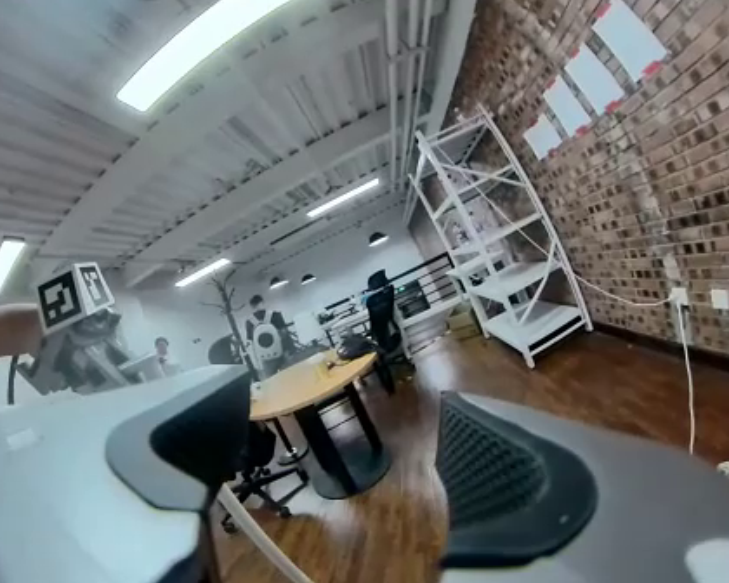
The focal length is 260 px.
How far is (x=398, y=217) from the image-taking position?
4.392m

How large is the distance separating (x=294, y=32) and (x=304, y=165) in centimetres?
173.5

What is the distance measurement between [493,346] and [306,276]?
3.232 meters

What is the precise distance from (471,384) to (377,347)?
105.4 centimetres

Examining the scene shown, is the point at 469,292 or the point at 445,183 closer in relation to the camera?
the point at 445,183

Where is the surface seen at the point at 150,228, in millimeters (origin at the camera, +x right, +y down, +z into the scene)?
(-3015, -799, 2921)

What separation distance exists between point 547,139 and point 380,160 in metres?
3.379

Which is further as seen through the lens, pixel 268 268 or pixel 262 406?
pixel 268 268

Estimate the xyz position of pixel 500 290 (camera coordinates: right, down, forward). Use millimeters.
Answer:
(980, 14, 1815)

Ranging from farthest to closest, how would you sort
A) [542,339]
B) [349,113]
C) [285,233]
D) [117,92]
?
[285,233], [349,113], [542,339], [117,92]

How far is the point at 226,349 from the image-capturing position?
4.882ft

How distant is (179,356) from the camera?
4223 millimetres

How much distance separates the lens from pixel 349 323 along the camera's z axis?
11.480ft

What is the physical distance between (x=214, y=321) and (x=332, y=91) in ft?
17.198

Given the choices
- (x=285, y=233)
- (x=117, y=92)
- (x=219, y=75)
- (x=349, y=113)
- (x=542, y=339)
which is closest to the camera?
(x=117, y=92)

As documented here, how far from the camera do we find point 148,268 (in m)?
3.411

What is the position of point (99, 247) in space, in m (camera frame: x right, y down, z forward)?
(-3.677, -0.468, 2.586)

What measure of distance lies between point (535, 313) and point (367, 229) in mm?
2996

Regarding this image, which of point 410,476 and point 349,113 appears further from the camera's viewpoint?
point 349,113

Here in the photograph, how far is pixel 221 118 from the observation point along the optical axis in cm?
148.7

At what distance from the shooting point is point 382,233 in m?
4.426

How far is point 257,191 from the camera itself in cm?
306.8

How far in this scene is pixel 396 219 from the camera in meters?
4.398
